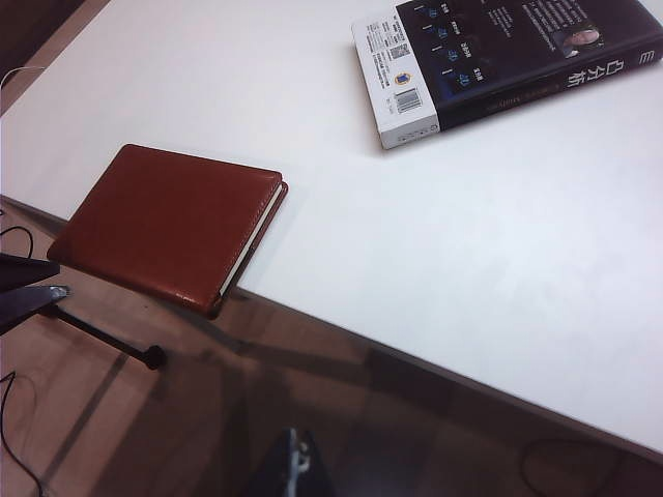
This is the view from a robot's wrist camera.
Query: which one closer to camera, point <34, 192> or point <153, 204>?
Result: point <153, 204>
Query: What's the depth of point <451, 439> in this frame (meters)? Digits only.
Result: 1.004
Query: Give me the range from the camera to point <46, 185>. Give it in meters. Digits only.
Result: 0.580
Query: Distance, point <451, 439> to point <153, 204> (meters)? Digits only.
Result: 0.818
